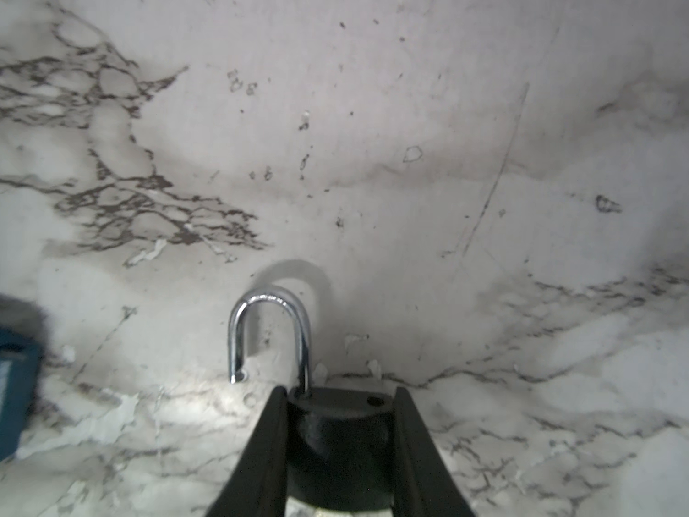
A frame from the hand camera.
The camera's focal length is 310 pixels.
Where in the image do you see the held black lock, and how far from the camera (in mm)? (Use "skip" if it's out of view.)
Answer:
[338, 424], 82 mm
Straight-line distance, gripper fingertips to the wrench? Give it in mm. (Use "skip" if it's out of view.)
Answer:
skip
